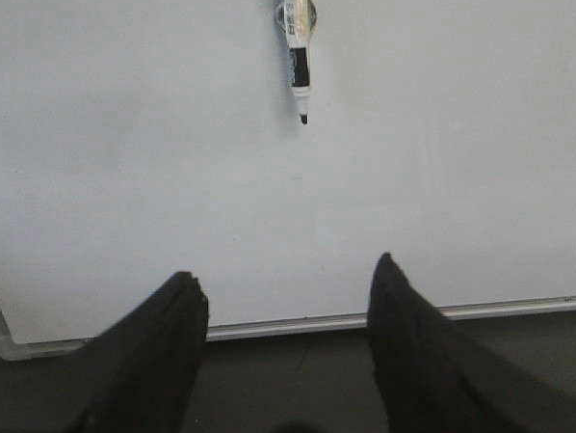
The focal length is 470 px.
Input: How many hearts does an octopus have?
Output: Three
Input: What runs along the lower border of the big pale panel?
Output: A thin metallic-looking strip
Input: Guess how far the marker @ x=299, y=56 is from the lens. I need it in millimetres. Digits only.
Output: 336
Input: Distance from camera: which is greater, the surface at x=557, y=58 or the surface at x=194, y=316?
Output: surface at x=557, y=58
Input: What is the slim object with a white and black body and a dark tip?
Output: It is a marker pen.
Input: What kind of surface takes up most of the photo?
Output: A smooth, pale flat surface
